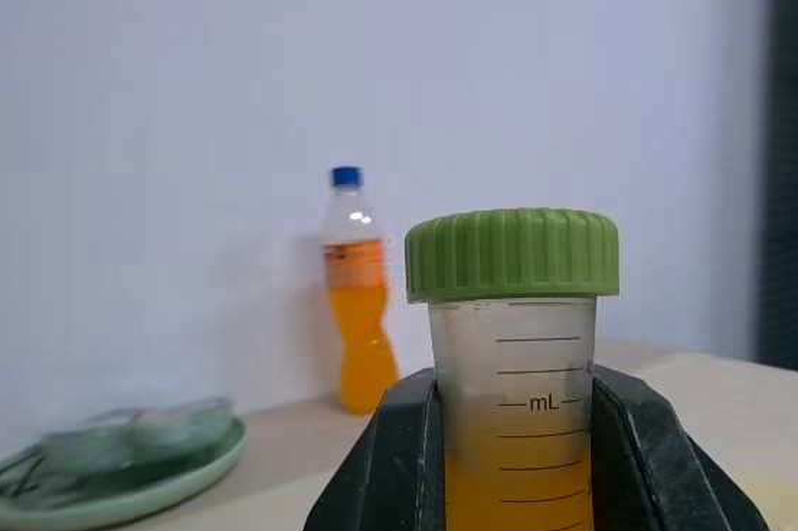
Planning a pinch grasp on the green cap at 496,253: how wide is it?
1.2 centimetres
What size is the green cap at 496,253 along its longest edge?
3.2 centimetres
depth of the green cap at 496,253
7.9 centimetres
